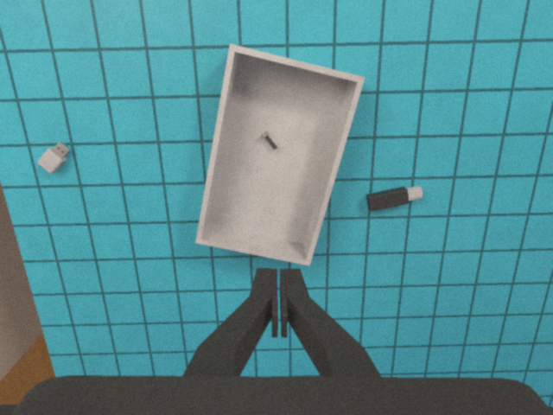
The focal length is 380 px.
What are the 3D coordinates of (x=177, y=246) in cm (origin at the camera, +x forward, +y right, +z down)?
(42.5, -11.2, 4.4)

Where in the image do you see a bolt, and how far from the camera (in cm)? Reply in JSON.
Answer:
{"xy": [269, 139], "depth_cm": 37.6}

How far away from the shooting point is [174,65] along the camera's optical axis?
0.359 m

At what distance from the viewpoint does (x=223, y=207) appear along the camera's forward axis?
1.333ft

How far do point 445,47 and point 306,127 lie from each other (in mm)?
150

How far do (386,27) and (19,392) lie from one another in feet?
5.850

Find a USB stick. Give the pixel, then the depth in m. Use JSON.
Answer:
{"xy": [54, 157], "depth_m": 0.378}

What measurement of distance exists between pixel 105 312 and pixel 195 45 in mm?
324

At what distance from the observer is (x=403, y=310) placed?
458mm

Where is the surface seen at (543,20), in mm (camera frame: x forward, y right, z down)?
(350, 248, -174)

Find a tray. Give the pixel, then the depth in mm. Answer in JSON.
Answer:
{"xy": [286, 177], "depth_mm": 396}

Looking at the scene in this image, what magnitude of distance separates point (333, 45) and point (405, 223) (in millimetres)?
203

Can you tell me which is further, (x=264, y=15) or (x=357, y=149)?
(x=357, y=149)

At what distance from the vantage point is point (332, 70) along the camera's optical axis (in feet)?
1.060

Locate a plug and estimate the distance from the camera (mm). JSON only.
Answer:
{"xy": [392, 197], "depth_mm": 395}

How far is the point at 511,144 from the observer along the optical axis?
390 millimetres

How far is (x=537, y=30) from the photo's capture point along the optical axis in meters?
0.353

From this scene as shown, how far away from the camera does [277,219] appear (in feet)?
1.351

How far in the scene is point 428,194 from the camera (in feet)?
1.336

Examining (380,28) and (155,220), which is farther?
(155,220)

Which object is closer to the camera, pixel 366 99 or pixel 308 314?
pixel 308 314
